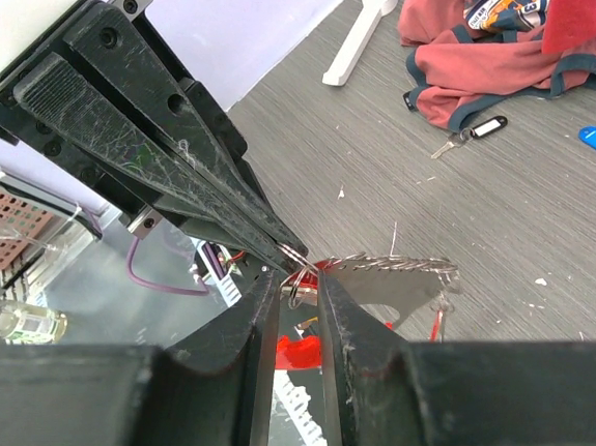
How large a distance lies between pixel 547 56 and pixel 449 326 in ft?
1.110

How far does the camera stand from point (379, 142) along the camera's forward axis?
23.57 inches

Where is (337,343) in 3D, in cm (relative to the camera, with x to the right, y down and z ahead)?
(0.8, 2.5, 8.4)

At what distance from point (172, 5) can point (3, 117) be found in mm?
620

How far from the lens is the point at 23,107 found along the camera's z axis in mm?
143

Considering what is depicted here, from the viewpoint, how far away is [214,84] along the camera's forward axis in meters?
0.800

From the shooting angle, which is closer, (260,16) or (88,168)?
(88,168)

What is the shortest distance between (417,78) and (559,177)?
23.7cm

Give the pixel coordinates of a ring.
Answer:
(298, 259)

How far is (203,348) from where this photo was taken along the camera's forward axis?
7.8 cm

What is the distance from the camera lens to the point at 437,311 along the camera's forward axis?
1.541 ft

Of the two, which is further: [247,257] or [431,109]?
[247,257]

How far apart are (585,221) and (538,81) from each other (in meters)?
0.182

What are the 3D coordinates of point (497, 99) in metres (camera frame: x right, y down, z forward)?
(0.261, -0.161, 0.530)

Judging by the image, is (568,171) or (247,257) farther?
(247,257)

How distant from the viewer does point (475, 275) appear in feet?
1.532

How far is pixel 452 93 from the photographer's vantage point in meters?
0.539

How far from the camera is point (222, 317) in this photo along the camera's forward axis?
0.099 meters
